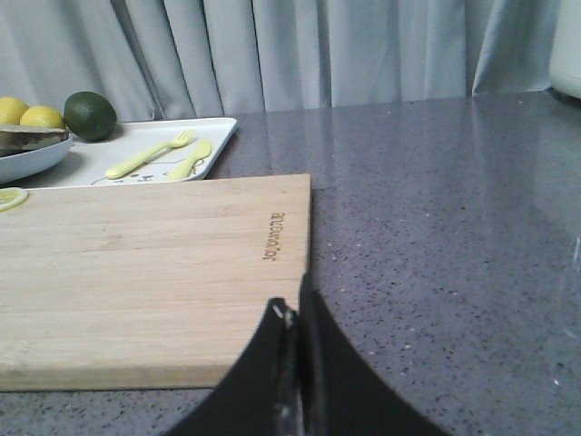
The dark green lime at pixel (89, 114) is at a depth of 62 centimetres.
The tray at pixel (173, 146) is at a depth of 58 centimetres.
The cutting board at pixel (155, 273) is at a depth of 28 centimetres.
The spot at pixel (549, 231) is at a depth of 32 centimetres.
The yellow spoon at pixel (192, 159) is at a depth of 53 centimetres.
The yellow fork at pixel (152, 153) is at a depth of 54 centimetres.
